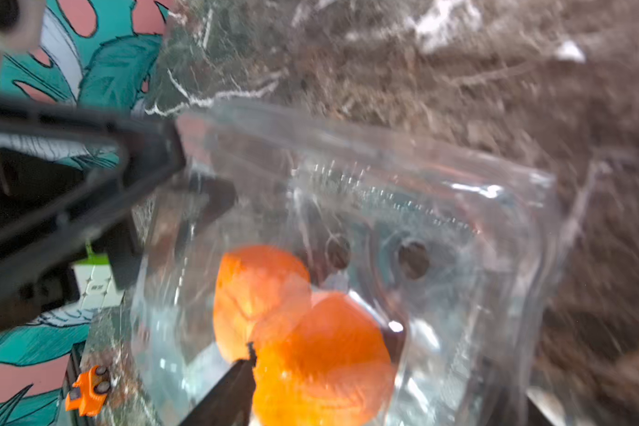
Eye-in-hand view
the orange at pixel (324, 369) left-right relation to gripper ... Left.
